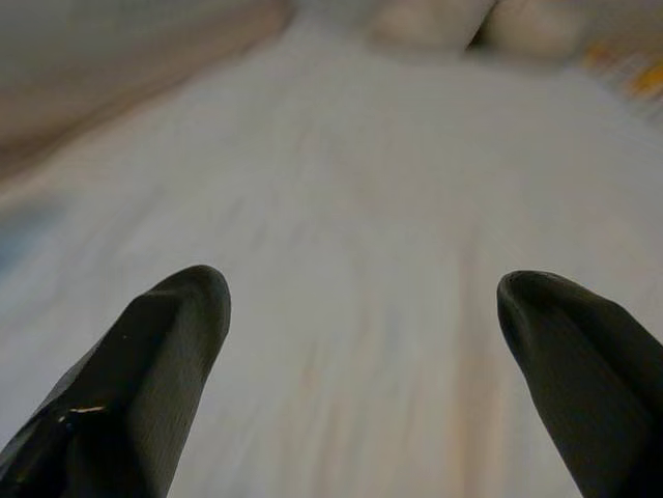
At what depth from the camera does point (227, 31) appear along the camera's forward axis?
94.0 cm

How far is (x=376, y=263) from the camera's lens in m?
0.37

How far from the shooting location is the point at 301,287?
339 millimetres

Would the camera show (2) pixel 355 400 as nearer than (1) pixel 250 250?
Yes

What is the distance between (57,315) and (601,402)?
1.081ft

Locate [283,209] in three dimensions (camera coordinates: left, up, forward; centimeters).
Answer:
(4.9, 3.6, 43.0)

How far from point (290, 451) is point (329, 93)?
689mm

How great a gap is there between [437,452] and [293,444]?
8.4 cm

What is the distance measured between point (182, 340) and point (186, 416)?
0.048ft

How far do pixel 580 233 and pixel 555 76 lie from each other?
683mm

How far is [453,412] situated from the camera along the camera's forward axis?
26.3 centimetres

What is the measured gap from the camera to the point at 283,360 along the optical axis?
282 mm

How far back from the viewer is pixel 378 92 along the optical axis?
2.678 feet

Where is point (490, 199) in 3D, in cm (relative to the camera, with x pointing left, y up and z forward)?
(-18.7, 5.2, 48.8)

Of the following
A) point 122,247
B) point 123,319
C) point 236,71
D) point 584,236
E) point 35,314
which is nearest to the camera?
point 123,319

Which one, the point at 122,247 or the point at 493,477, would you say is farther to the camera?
the point at 122,247

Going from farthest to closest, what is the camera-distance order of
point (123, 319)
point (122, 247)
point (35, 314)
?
point (122, 247) → point (35, 314) → point (123, 319)

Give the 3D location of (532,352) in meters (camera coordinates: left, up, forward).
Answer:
(-0.043, -0.023, 0.087)

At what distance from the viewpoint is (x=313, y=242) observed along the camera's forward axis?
389 millimetres

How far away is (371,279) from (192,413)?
0.28 m

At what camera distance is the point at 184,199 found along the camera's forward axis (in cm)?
42.9

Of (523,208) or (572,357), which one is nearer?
(572,357)

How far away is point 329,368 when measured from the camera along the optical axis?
0.28m
